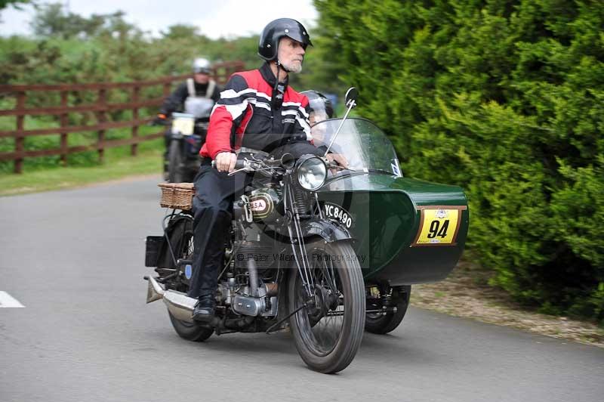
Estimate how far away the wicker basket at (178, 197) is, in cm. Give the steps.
Opposite edges: (160, 195), (194, 195)
True size ≈ 24.3 cm
Size in the image = 194 - 160 = 34 px
Focal length ≈ 1480 px
Distance = focal length · true size / size in the image = 1480 · 24.3 / 34 = 1057.8 cm
